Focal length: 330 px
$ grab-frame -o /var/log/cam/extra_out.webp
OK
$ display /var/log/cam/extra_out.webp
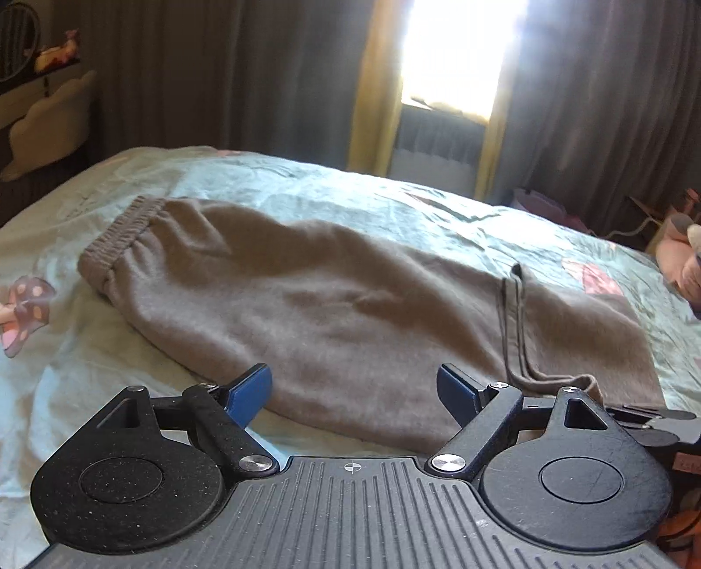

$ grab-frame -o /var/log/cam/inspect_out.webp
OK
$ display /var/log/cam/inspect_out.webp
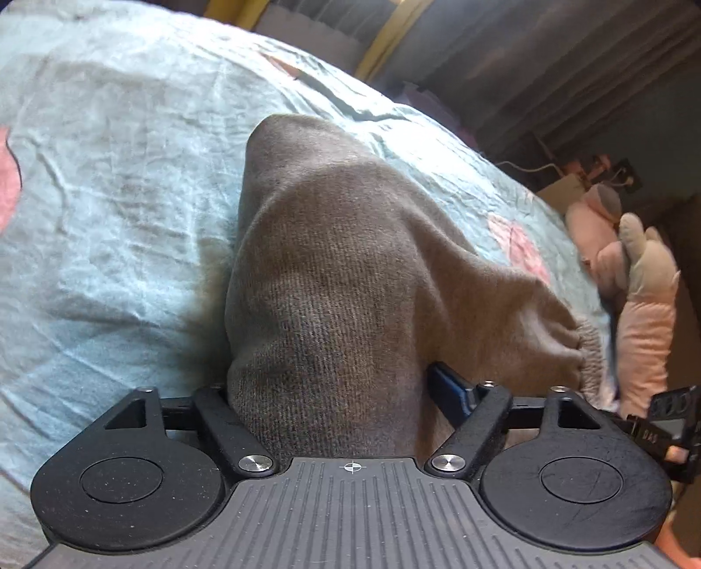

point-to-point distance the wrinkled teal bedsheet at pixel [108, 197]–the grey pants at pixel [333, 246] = 0.112 metres
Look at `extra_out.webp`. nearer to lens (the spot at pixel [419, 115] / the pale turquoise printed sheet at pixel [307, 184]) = The pale turquoise printed sheet at pixel [307, 184]
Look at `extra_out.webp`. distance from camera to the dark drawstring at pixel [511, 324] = 0.328 metres
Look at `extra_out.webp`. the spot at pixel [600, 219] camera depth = 1.212 metres
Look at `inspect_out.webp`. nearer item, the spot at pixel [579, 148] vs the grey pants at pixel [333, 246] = The grey pants at pixel [333, 246]
